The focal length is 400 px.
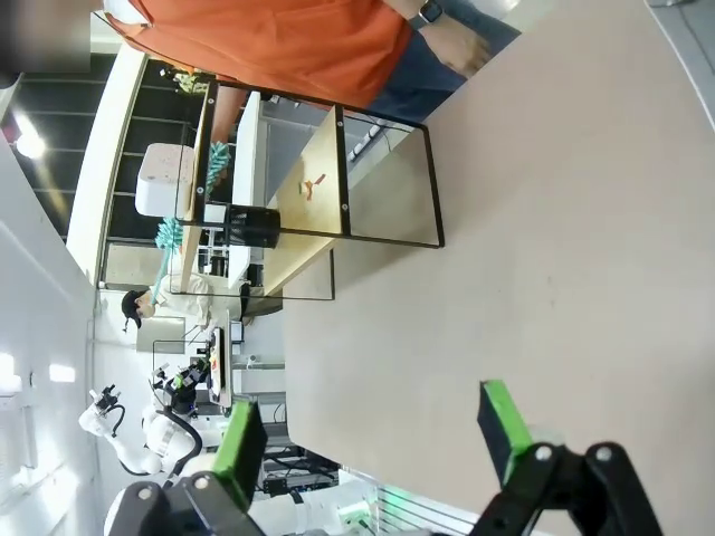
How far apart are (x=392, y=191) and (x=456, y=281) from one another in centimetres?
23.9

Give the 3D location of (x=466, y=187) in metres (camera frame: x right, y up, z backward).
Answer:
(0.147, 0.121, -0.522)

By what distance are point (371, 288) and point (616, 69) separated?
1.827 ft

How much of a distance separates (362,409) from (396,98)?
610mm

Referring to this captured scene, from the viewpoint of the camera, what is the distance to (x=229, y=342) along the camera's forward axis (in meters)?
2.352

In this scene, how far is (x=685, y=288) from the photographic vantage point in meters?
0.254

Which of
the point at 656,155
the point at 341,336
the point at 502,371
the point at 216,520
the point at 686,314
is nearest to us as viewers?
the point at 216,520

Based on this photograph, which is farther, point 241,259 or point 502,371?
point 241,259

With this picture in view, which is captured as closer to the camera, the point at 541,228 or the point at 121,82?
the point at 541,228

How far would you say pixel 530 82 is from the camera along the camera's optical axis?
415 millimetres

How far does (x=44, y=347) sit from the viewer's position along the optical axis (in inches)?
117.27

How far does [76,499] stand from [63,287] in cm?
246.0

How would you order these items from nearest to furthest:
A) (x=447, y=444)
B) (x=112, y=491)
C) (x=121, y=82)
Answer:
(x=447, y=444) < (x=112, y=491) < (x=121, y=82)

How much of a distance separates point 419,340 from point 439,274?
11.0 cm

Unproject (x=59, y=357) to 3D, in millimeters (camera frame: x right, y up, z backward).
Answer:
(-3251, -890, -3445)

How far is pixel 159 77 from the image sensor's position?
5759mm

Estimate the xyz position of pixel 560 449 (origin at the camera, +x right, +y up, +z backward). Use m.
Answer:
(0.054, -0.046, -0.091)

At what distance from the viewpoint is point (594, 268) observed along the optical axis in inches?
13.51

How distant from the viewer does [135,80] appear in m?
5.399

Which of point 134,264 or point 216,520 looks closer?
point 216,520

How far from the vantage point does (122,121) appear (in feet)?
17.183

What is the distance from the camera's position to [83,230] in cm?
474.6

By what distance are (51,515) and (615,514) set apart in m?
4.302
